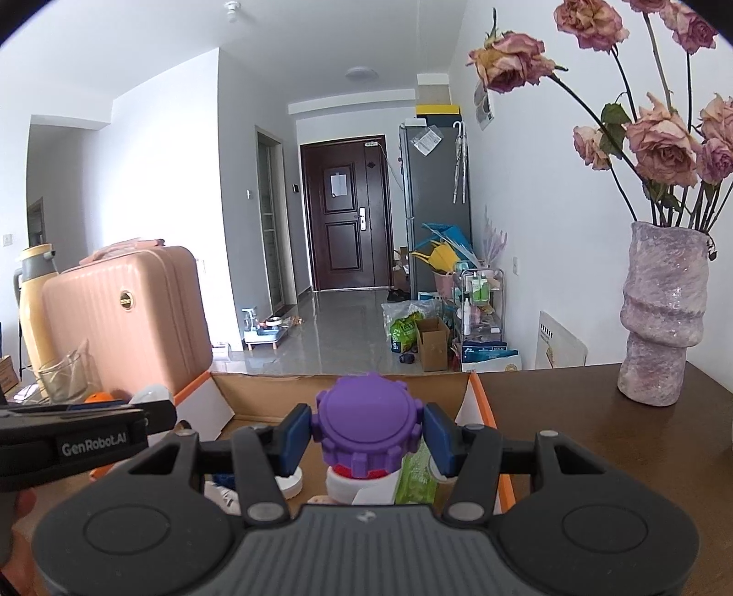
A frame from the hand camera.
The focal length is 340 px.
Distance from camera to the point at [183, 137]: does it exceed 500 cm?
no
Which is more close to camera, the point at [236, 292] or the point at [593, 400]?
the point at [593, 400]
Along the viewing direction, how far away is the point at [566, 262]?
105.1 cm
Which object lies further away from the lens, the point at [553, 175] or the point at [407, 314]?
the point at [407, 314]
What's the distance from my viewpoint to the point at [636, 335]?
35.5 cm
